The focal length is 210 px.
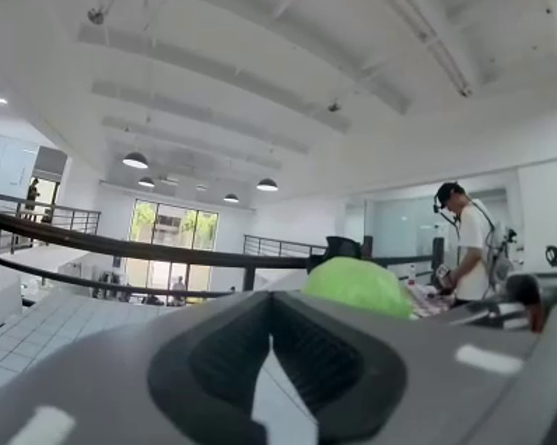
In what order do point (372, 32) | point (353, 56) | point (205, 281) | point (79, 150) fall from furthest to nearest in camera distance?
point (205, 281)
point (79, 150)
point (353, 56)
point (372, 32)

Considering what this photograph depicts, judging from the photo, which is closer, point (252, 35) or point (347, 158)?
point (252, 35)

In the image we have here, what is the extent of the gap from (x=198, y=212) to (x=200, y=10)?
16.600 feet

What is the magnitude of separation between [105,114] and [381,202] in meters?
7.465

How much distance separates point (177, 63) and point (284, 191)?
4110 millimetres

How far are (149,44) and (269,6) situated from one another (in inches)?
76.57

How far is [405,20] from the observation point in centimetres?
139.6

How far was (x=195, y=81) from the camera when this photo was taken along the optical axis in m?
2.995

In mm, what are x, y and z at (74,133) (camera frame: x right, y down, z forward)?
(-4188, -1664, 2974)

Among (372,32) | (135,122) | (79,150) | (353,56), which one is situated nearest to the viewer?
(372,32)

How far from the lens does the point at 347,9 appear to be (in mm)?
1571

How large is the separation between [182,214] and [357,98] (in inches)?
207.84

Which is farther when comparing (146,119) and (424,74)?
(146,119)

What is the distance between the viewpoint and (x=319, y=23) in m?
1.828

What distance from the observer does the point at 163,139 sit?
4.437 meters

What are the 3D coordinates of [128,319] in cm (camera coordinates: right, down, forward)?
(-54.3, 38.1, 65.9)

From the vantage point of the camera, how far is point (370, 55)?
7.294ft

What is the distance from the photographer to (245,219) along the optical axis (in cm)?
642.1

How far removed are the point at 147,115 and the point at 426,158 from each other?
5529 mm

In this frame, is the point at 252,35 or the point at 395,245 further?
the point at 395,245

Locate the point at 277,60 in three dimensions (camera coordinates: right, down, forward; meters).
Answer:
(0.019, -2.357, 2.540)

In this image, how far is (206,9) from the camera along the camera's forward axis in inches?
65.15

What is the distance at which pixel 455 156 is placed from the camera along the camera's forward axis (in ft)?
8.621
